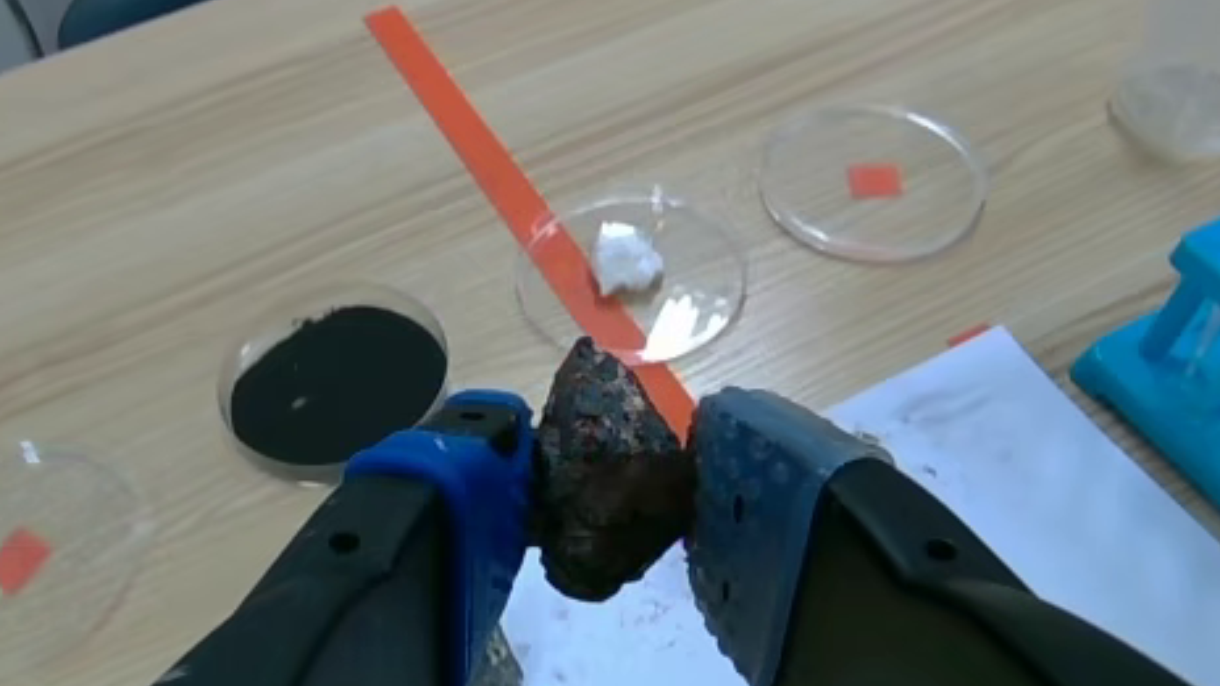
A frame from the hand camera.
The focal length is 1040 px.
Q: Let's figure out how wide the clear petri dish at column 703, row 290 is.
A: A gripper closing on the clear petri dish at column 703, row 290 needs an opening of about 9.3 centimeters.
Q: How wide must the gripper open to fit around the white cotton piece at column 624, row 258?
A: The width across the white cotton piece at column 624, row 258 works out to 2.7 centimeters.
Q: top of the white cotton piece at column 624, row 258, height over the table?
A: The top of the white cotton piece at column 624, row 258 is 1.5 centimeters above the table.
